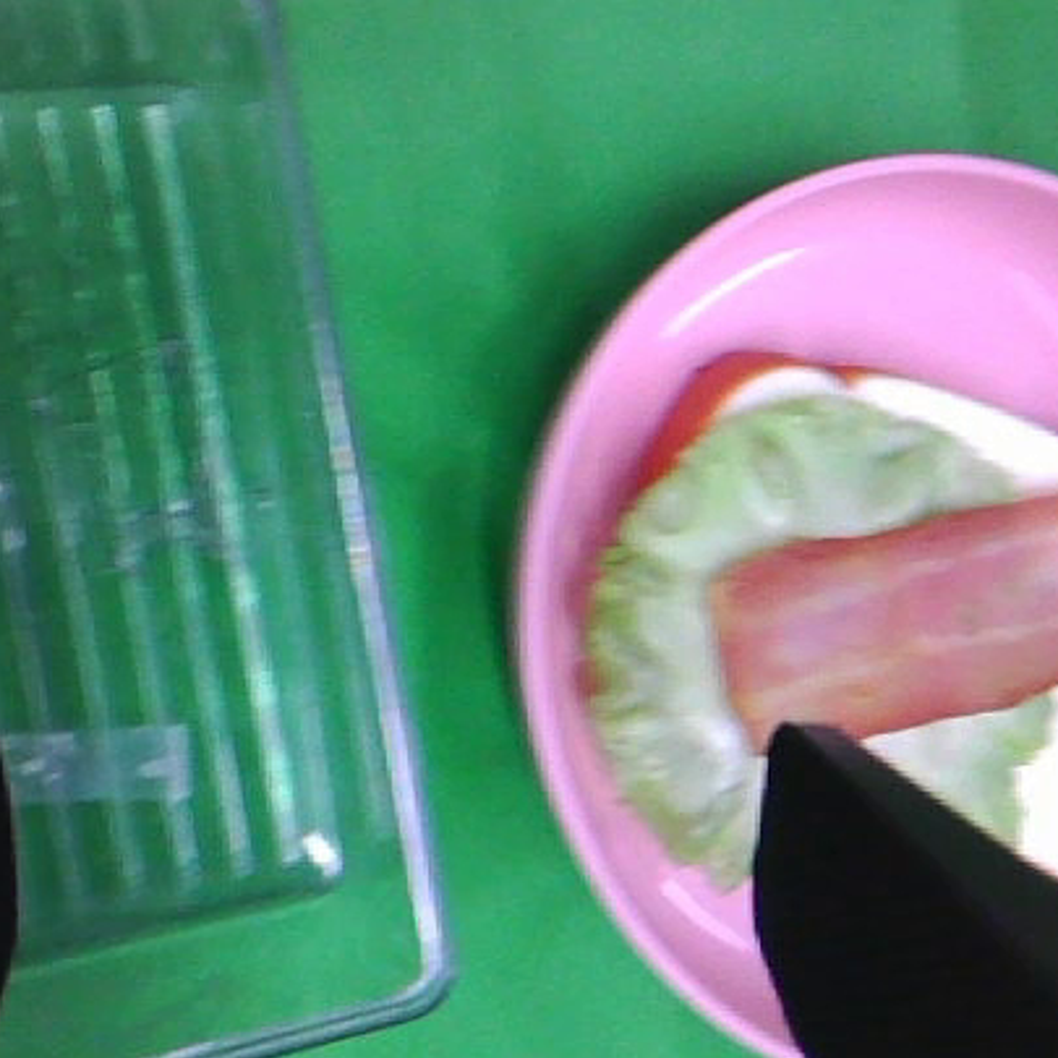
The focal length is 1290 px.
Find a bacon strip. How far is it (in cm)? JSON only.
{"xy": [965, 612], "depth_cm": 28.0}
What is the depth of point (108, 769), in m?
0.258
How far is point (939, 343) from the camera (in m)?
0.307
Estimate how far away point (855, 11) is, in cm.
31.2
